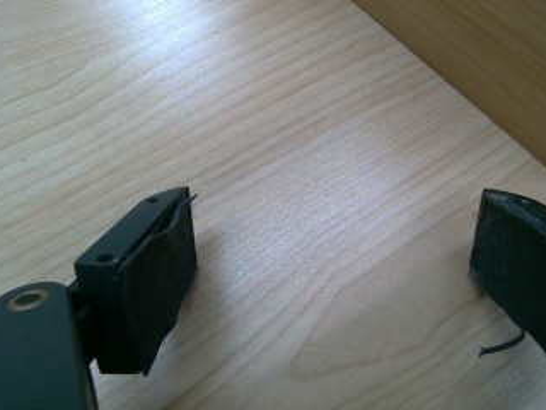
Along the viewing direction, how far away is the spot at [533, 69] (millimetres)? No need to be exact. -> The spot at [533, 69] has a depth from the camera of 99 millimeters.
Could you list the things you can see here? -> I can see two gripper fingers, a wood-grained surface and a browner wooden panel in the upper right corner.
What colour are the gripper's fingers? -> Black
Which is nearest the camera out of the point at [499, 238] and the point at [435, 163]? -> Of the point at [499, 238] and the point at [435, 163], nearest the camera position is the point at [499, 238].
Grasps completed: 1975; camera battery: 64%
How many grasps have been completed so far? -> 1975 grasps have been completed so far.
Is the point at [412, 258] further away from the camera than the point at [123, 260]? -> yes
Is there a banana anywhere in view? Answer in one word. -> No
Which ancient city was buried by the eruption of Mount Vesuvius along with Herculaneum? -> Pompeii was buried along with Herculaneum when Vesuvius erupted in AD 79.
